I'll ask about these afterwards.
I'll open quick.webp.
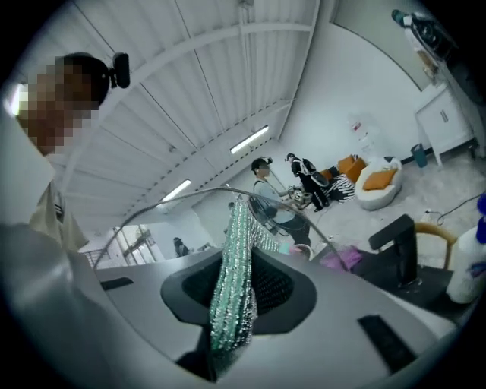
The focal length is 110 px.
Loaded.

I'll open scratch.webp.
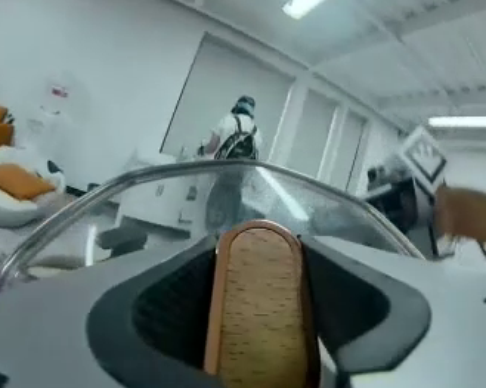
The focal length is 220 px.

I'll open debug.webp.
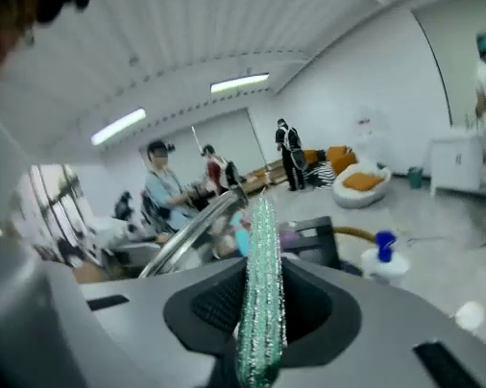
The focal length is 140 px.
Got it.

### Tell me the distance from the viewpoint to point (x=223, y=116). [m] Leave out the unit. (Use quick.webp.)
2.05

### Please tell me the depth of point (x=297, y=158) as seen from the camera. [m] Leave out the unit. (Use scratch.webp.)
3.48

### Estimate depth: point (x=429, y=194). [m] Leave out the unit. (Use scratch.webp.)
0.23

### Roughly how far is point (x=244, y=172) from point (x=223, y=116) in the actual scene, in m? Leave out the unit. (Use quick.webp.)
2.63

